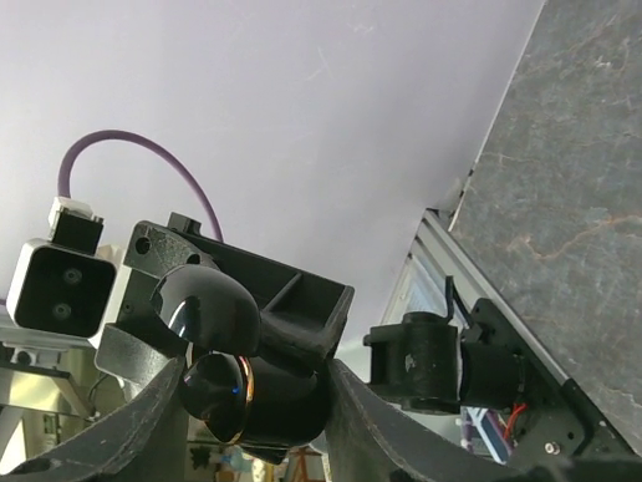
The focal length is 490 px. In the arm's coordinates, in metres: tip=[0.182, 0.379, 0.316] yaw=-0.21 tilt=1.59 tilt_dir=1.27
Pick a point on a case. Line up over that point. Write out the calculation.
Case: at (271, 401)
Going straight down, the gripper lands: right of the image
Offset right in the image ≈ 0.016 m (measured parallel to the ground, though from here the point appears left of the landing spot)
Offset up in the image ≈ -0.022 m
Image right, in the arm's axes = (cos(yaw), sin(yaw)) = (cos(-0.21), sin(-0.21)) = (0.978, -0.208)
Image up, in the arm's axes = (-sin(yaw), cos(yaw)) = (0.208, 0.978)
Move = offset right × image right + offset up × image up = 0.016 × (0.978, -0.208) + (-0.022) × (0.208, 0.978) = (0.011, -0.025) m
New position = tip + move = (0.182, 0.379) + (0.011, -0.025) = (0.193, 0.354) m
Distance to move = √(0.011² + (-0.025)²) = 0.027 m
Lined up before the move (within 0.02 m)? 0.027 ≥ 0.02, so no
